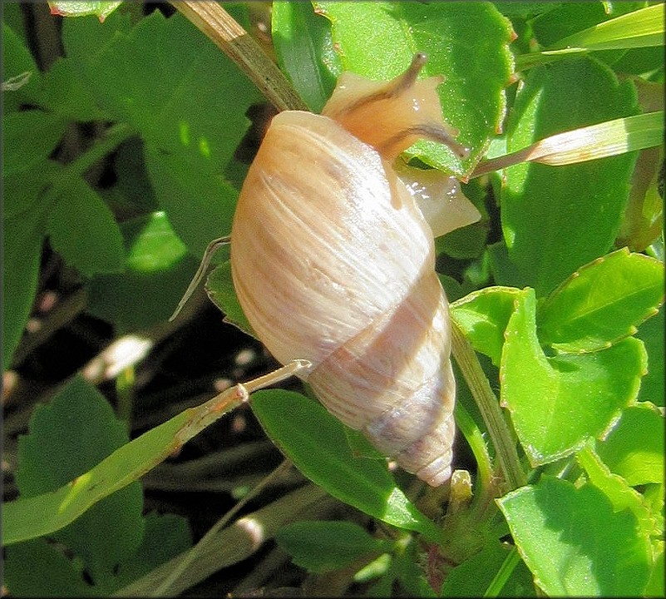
(1) How far is the sunlit leaf at [563, 388] from where the picture was taken (inches)? Round it.
Solution: About 3 inches.
(2) Report the depth value at the snail shell at [354, 264]. In inches, please. Round it.
Solution: About 3 inches.
(3) What's the distance to the green leaf at [175, 114] from the camera position (inches)? Round it.
Solution: About 3 inches.
(4) How much depth separates pixel [446, 53] from pixel [152, 243] (inches)? Round it.
Solution: About 1 inch.
(5) Tell me the distance between the camera and the plant stem at [487, 407]. In inches, please. Round it.
Solution: About 3 inches.
